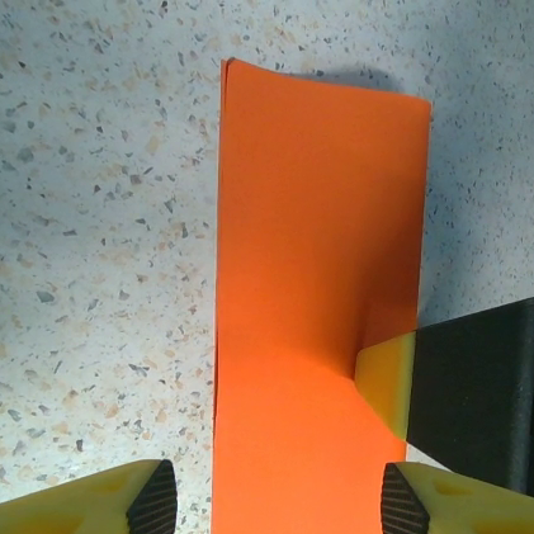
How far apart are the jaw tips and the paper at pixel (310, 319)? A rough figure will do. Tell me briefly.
Measured from the fingertips, the paper at pixel (310, 319) is 0.10 meters away.
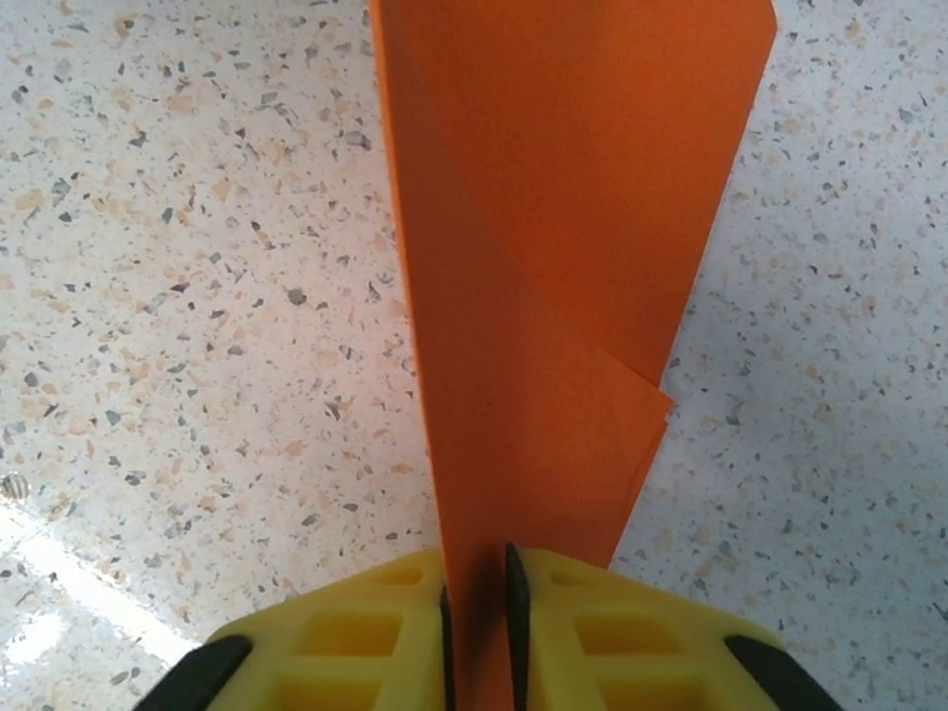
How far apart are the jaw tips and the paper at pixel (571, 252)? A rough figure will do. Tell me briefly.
Measured from the fingertips, the paper at pixel (571, 252) is 0.07 meters away.
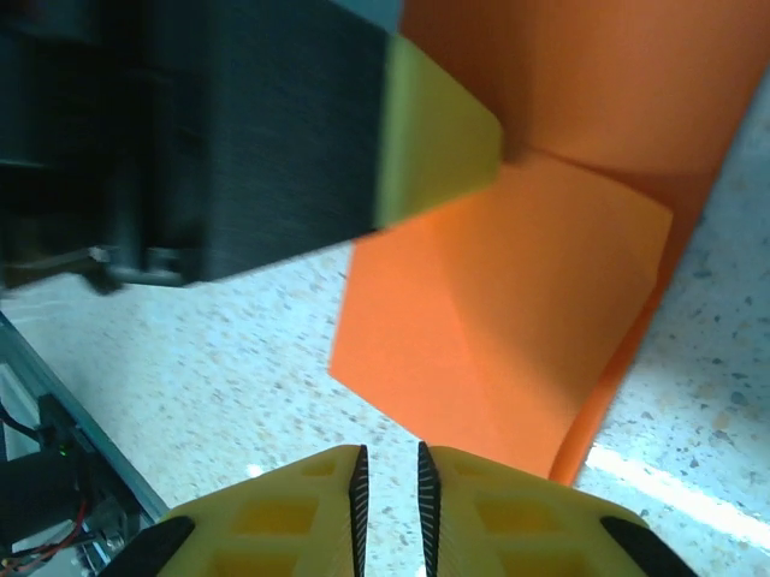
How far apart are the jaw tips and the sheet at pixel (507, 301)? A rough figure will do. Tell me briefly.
Measured from the fingertips, the sheet at pixel (507, 301) is 0.06 meters away.
